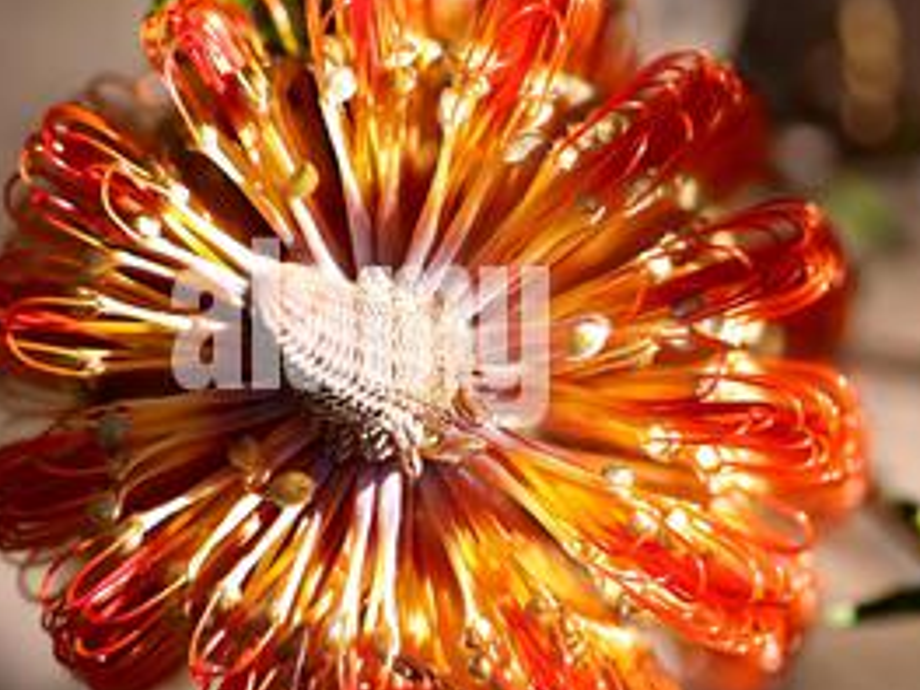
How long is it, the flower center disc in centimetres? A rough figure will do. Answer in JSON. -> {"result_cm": 2}
